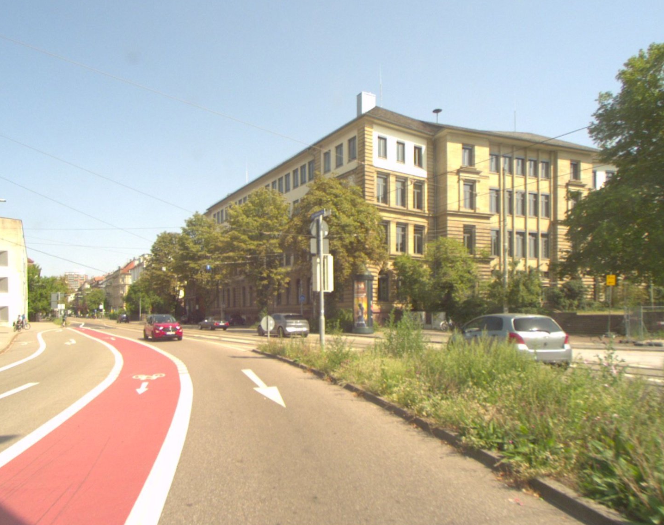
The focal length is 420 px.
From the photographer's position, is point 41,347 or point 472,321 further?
point 472,321

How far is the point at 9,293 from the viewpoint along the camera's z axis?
4721 centimetres

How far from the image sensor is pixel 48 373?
459 inches

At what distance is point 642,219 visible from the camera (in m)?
31.4

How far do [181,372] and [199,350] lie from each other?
6.96 meters

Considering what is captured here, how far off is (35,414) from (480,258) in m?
35.2

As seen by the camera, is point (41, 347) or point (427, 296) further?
point (427, 296)

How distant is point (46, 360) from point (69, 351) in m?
3.56

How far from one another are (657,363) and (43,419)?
58.1 feet

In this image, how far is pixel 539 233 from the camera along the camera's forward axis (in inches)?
1974

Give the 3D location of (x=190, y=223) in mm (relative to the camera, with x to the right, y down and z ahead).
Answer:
(-19917, -5394, 57391)

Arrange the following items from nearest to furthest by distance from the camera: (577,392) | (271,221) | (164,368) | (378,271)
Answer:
(577,392) < (164,368) < (378,271) < (271,221)

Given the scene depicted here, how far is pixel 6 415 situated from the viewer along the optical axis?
6592 mm

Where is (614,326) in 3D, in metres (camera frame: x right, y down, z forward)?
(18.52, 4.51, 30.72)

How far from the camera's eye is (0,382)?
1014 cm

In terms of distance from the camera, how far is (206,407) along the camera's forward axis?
7.20 metres

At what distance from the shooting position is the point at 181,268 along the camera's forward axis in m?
55.2

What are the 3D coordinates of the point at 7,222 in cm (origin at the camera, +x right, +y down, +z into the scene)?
(-4077, -517, 4864)

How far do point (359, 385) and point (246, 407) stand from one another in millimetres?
2342

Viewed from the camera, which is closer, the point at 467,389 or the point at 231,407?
the point at 467,389

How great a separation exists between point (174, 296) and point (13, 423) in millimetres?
66027

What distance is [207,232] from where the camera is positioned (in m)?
56.9

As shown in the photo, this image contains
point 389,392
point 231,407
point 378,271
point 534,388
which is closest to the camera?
point 534,388
